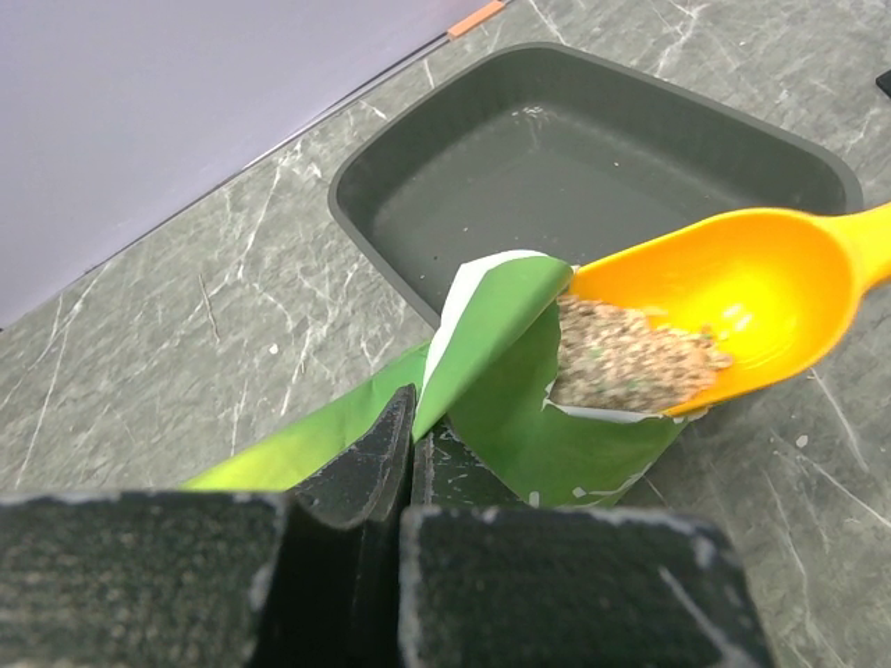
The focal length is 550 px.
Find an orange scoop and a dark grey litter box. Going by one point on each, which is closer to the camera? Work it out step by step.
Orange scoop: at (777, 279), depth ≈ 18.8 cm
Dark grey litter box: at (552, 149), depth ≈ 49.6 cm
Compare the depths: 18.8 < 49.6
Answer: orange scoop
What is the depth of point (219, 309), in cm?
53.1
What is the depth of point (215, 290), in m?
0.548
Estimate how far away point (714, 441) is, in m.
0.328
